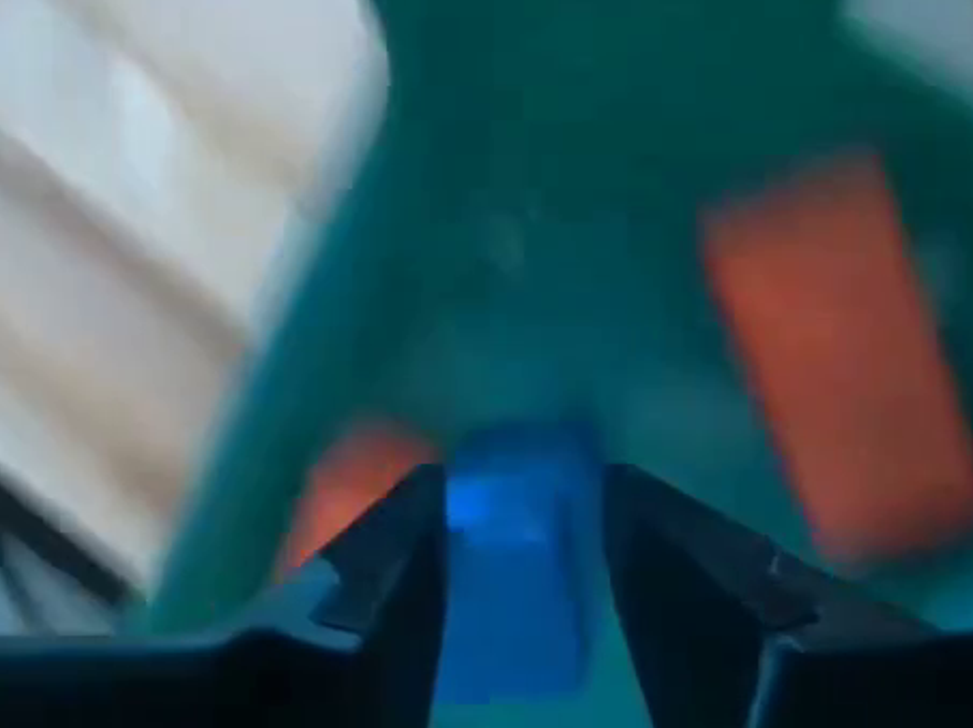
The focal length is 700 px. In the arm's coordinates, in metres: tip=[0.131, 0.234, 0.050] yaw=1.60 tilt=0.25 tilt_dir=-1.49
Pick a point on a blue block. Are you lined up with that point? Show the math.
Blue block: pixel (512, 546)
Where the gripper would land: (579, 364)
Gap right in the image ≈ -0.004 m
Gap up in the image ≈ -0.010 m
Image right, in the arm's axes = (cos(yaw), sin(yaw)) = (cos(1.60), sin(1.60)) = (-0.029, 1.000)
Image up, in the arm's axes = (-sin(yaw), cos(yaw)) = (-1.000, -0.029)
Move = gap right × image right + gap up × image up = -0.004 × (-0.029, 1.000) + (-0.010) × (-1.000, -0.029) = (0.010, -0.004) m
Target = tip + move = (0.131, 0.234) + (0.010, -0.004) = (0.141, 0.230) m
Distance to move = √(0.010² + (-0.004)²) = 0.011 m
Lined up (within 0.02 m)? 0.011 < 0.02, so yes
